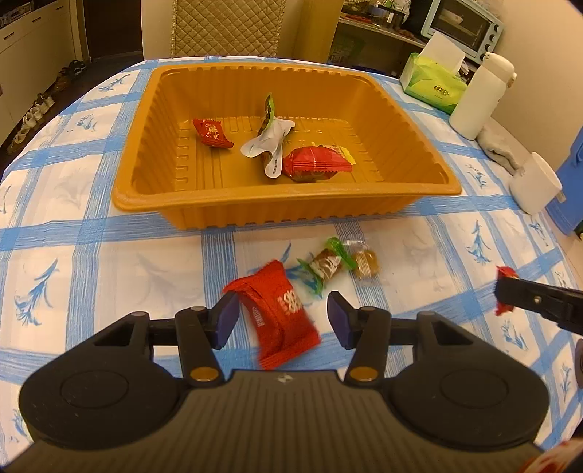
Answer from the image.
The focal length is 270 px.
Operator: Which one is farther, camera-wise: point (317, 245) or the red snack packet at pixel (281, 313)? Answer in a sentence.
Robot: The more distant is point (317, 245).
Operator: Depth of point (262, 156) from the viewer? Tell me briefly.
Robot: Maybe 25.7 cm.
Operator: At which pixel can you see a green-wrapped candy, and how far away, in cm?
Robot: (326, 264), 19.9 cm
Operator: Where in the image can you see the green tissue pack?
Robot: (432, 82)
